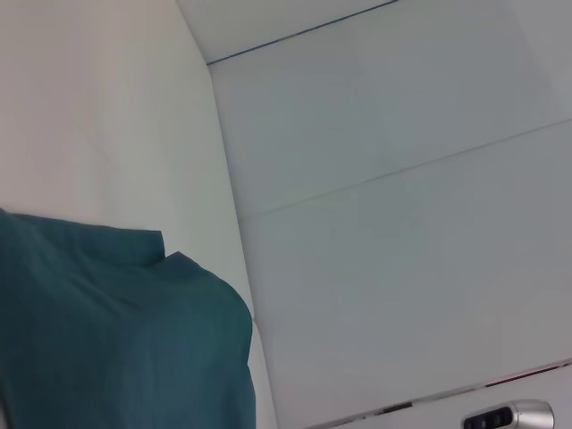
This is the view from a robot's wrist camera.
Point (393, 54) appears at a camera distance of 40.8 inches.
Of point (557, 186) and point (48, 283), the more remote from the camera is point (557, 186).
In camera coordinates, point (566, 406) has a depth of 28.8 inches.
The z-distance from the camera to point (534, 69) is 37.1 inches.
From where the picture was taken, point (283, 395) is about 32.9 inches away.
